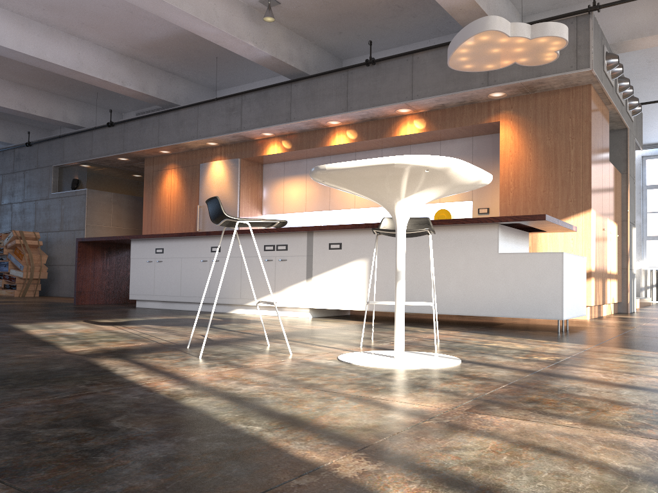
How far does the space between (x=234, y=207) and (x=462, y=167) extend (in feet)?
24.4

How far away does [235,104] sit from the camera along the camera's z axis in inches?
355

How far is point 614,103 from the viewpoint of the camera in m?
7.30

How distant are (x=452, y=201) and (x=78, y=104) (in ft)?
26.6

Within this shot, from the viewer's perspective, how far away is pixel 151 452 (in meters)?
1.28

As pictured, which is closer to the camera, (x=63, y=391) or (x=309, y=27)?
(x=63, y=391)

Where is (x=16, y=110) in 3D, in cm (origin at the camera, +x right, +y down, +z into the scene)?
(-625, -275, 1055)

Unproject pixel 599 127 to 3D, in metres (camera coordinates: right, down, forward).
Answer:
(2.99, -1.60, 6.92)

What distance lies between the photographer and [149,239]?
751cm

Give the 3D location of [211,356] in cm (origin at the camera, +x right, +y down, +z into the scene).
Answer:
(-72, 50, 289)

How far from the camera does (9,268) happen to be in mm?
11245

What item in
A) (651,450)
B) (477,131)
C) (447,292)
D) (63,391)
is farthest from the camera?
(477,131)

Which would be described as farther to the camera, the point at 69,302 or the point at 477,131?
the point at 69,302

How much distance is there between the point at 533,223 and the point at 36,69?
9.04 m

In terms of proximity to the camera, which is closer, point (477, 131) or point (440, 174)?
point (440, 174)

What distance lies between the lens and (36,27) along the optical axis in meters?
7.98

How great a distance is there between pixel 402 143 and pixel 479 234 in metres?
3.68

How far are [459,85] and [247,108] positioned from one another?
3.54m

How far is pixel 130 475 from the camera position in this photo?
3.68ft

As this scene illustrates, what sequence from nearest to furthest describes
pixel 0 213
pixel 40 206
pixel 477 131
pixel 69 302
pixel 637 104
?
pixel 477 131
pixel 637 104
pixel 69 302
pixel 40 206
pixel 0 213

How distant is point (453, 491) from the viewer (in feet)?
3.50

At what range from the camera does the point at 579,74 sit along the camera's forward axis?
6.26 m

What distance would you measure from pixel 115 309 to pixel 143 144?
14.0ft
